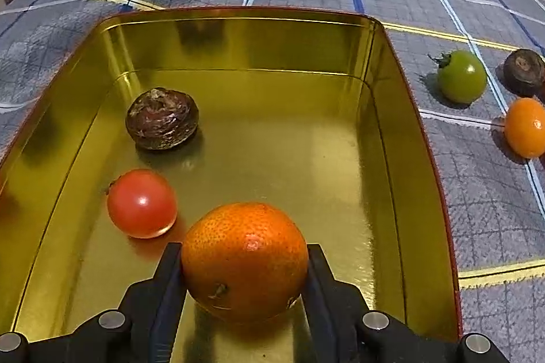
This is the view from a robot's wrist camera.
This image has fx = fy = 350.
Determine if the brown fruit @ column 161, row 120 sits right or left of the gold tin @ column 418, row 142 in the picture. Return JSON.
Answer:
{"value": "left"}
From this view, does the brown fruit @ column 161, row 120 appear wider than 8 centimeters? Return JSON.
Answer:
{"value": false}
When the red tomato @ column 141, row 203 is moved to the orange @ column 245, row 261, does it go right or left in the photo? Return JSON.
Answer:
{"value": "right"}
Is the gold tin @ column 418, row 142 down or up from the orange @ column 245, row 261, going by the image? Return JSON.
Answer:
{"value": "up"}
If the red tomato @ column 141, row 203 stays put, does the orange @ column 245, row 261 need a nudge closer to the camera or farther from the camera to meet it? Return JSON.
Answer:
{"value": "farther"}
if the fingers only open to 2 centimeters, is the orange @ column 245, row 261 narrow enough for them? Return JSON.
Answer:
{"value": false}
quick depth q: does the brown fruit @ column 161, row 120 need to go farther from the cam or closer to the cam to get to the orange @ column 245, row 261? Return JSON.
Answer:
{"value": "closer"}
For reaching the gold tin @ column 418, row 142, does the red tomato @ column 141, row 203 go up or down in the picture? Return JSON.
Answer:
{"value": "up"}
